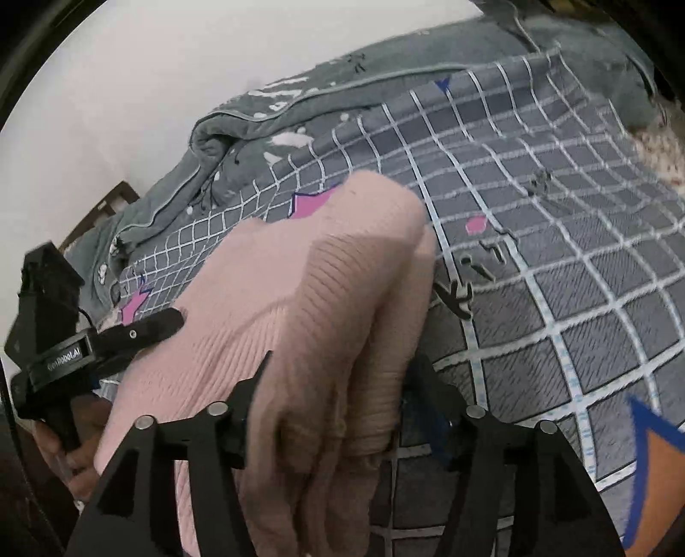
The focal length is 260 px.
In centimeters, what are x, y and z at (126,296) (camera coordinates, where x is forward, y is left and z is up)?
(48.8, 55.2, -1.1)

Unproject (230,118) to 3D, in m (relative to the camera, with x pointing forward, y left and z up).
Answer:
(0.374, 0.217, 0.320)

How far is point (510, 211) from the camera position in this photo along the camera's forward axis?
16.4 centimetres

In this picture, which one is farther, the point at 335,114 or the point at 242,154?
the point at 242,154

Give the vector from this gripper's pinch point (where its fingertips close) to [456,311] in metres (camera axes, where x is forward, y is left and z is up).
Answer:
(0.000, -0.055, 0.027)

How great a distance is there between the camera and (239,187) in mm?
426

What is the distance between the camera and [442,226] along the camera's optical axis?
0.184 meters

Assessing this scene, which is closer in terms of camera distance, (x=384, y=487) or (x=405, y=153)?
(x=384, y=487)

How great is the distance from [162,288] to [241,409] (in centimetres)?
45.5

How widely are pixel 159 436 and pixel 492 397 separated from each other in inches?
4.90

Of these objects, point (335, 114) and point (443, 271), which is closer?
point (443, 271)

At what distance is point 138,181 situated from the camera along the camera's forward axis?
0.864 m

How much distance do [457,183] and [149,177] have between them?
4.111ft

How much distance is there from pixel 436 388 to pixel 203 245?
47.7cm

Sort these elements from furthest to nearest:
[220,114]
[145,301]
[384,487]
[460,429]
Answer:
[145,301], [220,114], [384,487], [460,429]

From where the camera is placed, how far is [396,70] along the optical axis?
0.916ft

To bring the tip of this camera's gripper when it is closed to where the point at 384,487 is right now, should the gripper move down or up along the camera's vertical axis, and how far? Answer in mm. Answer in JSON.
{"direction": "down", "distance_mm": 46}

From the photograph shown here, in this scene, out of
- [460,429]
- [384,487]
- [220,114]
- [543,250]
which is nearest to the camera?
[460,429]

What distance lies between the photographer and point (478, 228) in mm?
166

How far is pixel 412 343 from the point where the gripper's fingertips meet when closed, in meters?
0.035

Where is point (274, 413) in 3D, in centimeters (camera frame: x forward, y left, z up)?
(7.7, 2.4, -3.9)

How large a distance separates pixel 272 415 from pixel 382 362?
49 mm

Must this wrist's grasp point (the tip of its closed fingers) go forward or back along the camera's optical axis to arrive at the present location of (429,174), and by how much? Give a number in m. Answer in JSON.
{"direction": "forward", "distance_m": 0.112}

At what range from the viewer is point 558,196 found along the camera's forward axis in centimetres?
15.2

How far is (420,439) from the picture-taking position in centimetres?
9.6

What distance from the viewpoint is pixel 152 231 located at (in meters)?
0.493

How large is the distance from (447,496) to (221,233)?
0.478 m
